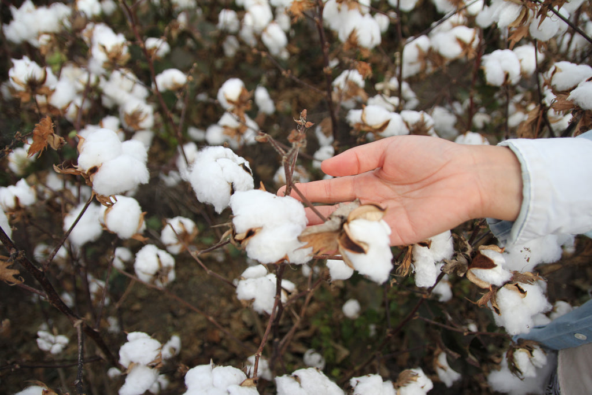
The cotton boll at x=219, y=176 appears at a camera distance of 321 millimeters.
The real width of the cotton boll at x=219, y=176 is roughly 52 millimeters.
